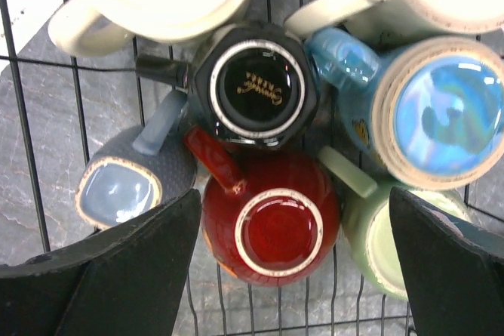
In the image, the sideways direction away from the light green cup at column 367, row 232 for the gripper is left.
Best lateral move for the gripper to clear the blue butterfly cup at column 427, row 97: left.
